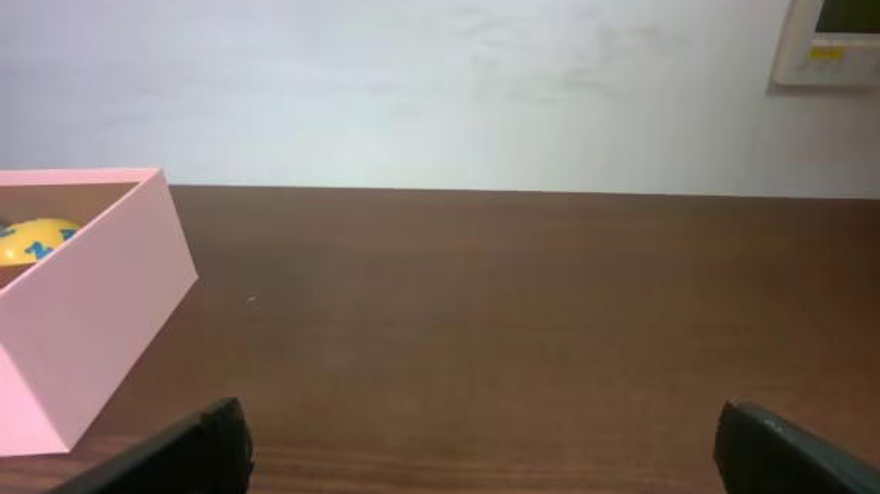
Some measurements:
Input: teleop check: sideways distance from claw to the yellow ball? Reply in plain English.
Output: I'd say 13.2 in left.
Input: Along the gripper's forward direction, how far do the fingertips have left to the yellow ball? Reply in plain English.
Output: I'd say 10.1 in.
